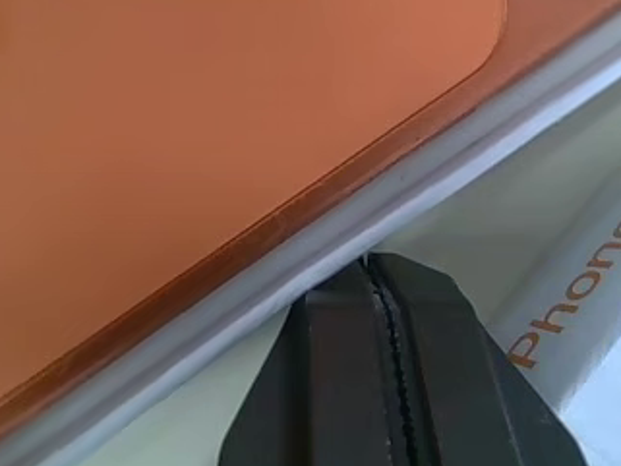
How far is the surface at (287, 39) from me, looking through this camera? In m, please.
0.085

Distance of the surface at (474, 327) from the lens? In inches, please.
2.9

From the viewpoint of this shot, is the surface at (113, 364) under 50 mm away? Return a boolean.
False

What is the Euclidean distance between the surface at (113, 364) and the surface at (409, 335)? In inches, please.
1.2

